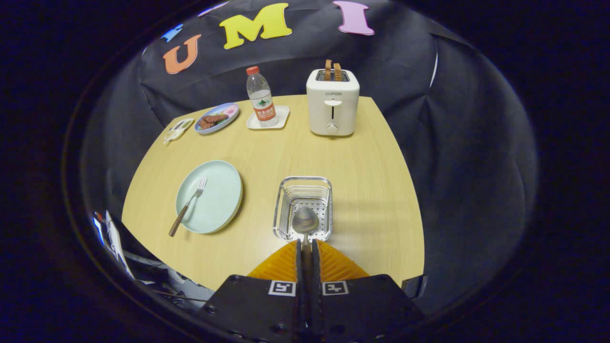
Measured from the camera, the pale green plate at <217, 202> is 30.9 cm away.
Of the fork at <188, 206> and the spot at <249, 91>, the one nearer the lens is the fork at <188, 206>.
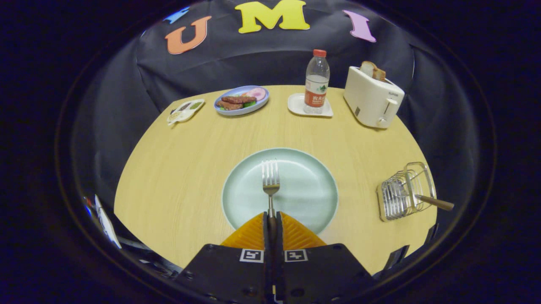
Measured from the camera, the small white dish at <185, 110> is 44.9 cm away.
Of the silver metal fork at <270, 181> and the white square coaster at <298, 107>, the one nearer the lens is the silver metal fork.
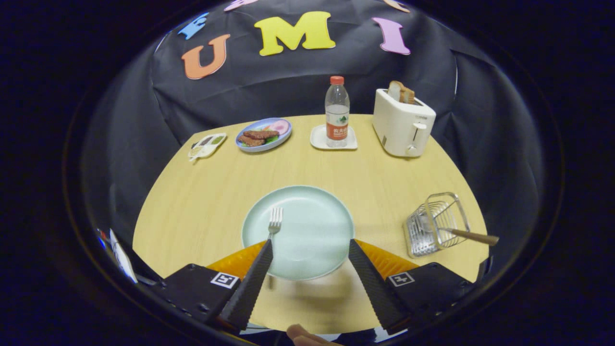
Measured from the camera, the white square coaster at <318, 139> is 48.0 cm away.
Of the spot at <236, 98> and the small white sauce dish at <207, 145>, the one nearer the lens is the small white sauce dish at <207, 145>.
